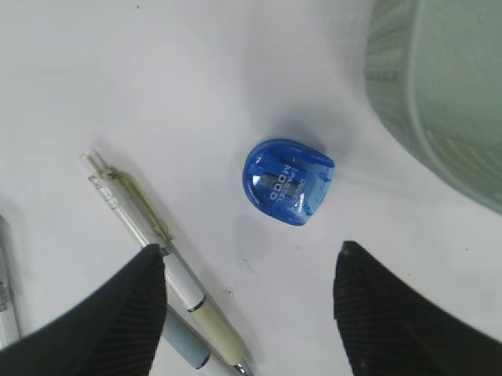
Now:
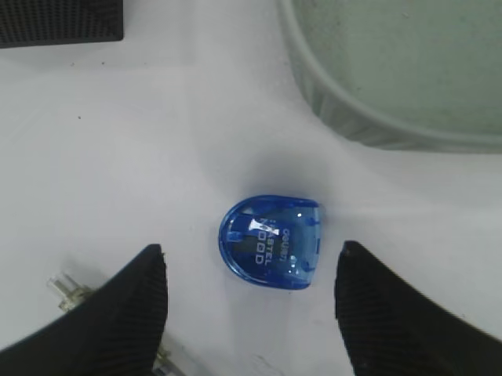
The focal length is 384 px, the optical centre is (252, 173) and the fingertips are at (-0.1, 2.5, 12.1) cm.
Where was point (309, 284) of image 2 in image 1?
[304, 224]
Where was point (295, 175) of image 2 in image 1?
[322, 132]
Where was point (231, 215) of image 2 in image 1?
[260, 152]
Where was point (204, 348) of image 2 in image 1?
[203, 243]
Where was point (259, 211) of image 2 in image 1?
[285, 156]
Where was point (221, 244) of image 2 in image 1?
[245, 174]
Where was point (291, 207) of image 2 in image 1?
[313, 162]
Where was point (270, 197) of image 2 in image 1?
[298, 148]
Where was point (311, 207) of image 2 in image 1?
[328, 166]
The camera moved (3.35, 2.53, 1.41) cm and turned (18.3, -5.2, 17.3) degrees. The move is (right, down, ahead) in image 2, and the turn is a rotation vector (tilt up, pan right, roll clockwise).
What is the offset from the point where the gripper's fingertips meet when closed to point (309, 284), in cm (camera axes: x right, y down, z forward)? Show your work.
Match in image 1: (304, 224)
Lens distortion: small
With the camera's turn undone = (304, 224) rotated by (-18.3, 5.2, -17.3) degrees = (381, 333)
Disparity in x = 381 - 309 = 72 px
Pixels from centre = 381 - 252 = 129 px
Depth = (focal length * move right - pixels from centre * move ahead) / disparity = (384 * 3.35 - 129 * 1.41) / 72 = (1286.4 - 181.89) / 72 = 1104.51 / 72 = 15.3 cm
Right of the camera = (x - centre x) * depth / focal length = (309 - 252) * 15.3 / 384 = 2.3 cm
Down from the camera = (y - centre y) * depth / focal length = (284 - 173) * 15.3 / 384 = 4.4 cm
From the fingertips = (right, down, depth) - fingertips = (2.3, 4.4, 15.3) - (-0.1, 2.5, 12.1) = (2.4, 1.9, 3.2) cm
Between the fingers? no
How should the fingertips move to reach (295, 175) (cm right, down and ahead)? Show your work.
Match in image 1: (322, 132)
Lens distortion: small
With the camera's turn undone = (322, 132) rotated by (-18.3, 5.2, -17.3) degrees = (362, 229)
Disparity in x = 362 - 295 = 67 px
Pixels from centre = 362 - 252 = 110 px
Depth = (focal length * move right - pixels from centre * move ahead) / disparity = (384 * 3.35 - 110 * 1.41) / 67 = (1286.4 - 155.1) / 67 = 1131.3 / 67 = 16.9 cm
Right of the camera = (x - centre x) * depth / focal length = (295 - 252) * 16.9 / 384 = 1.9 cm
Down from the camera = (y - centre y) * depth / focal length = (175 - 173) * 16.9 / 384 = 0.1 cm
From the fingertips = (right, down, depth) - fingertips = (1.9, 0.1, 16.9) - (-0.1, 2.5, 12.1) = (2.0, -2.4, 4.8) cm
Between the fingers? no
